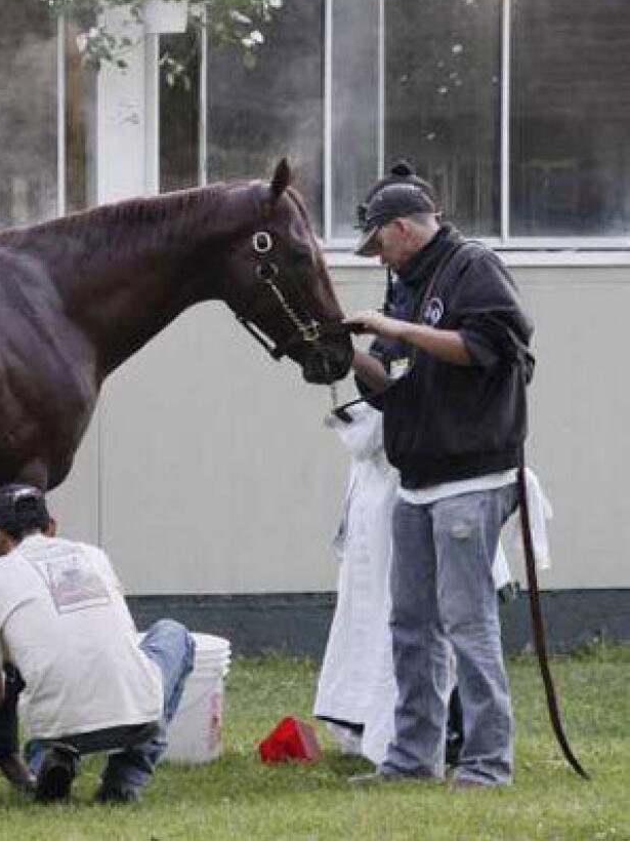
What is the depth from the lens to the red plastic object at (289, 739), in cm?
1936.9
